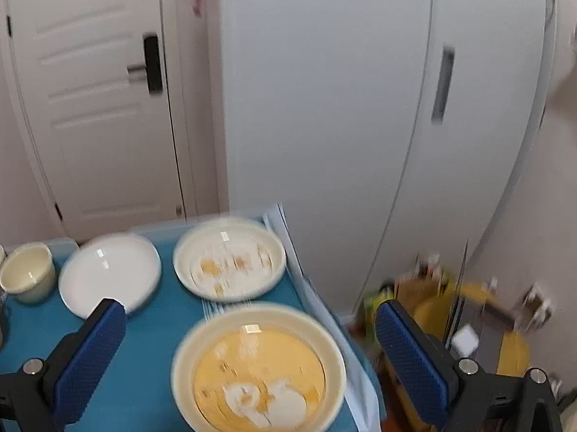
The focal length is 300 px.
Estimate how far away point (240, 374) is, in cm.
36.5
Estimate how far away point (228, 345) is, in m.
0.40
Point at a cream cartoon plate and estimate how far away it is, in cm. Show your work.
Pixel: (230, 261)
Edge pixels: (174, 268), (284, 250)
Span in pixels = √((284 - 174)² + (268 - 250)²) = 111 px
Physical span ≈ 20.0 cm
Distance = focal length · physical span / span in pixels = 300 · 20.0 / 111 = 54.1 cm
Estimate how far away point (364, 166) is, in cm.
74.2
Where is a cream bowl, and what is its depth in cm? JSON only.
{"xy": [26, 273], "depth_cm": 46.1}
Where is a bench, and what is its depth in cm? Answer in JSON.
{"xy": [133, 419], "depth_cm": 30.3}
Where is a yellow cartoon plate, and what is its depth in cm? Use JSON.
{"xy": [259, 378], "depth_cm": 35.9}
